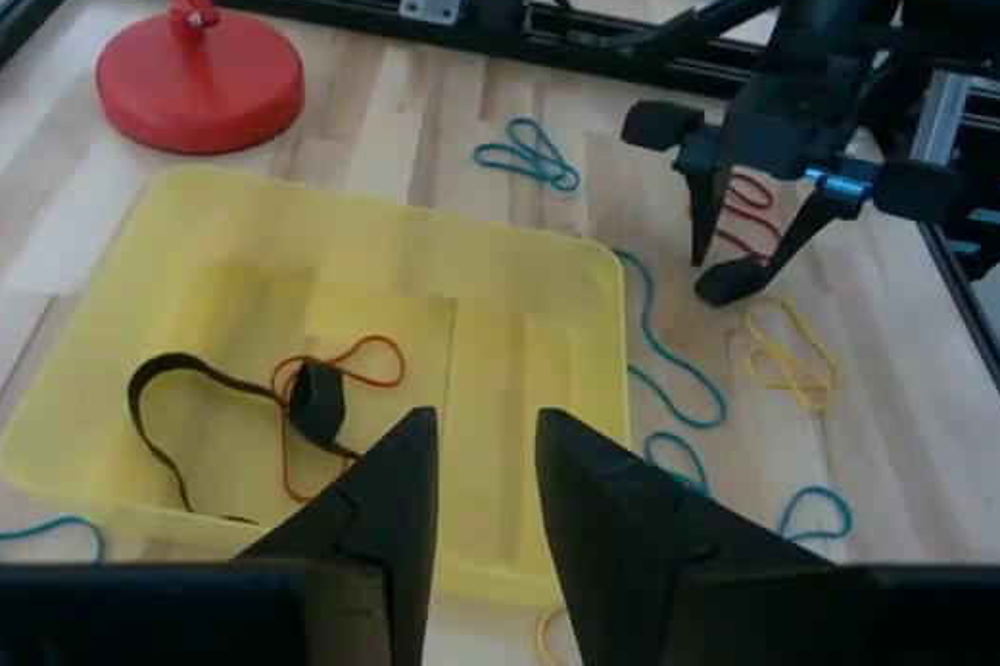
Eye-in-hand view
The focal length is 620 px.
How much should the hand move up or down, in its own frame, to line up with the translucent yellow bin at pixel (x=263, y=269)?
Down 4 centimeters
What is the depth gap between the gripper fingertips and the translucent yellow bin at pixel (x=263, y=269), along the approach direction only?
27 centimeters
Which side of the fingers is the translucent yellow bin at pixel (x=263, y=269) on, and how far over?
Left 12 centimeters
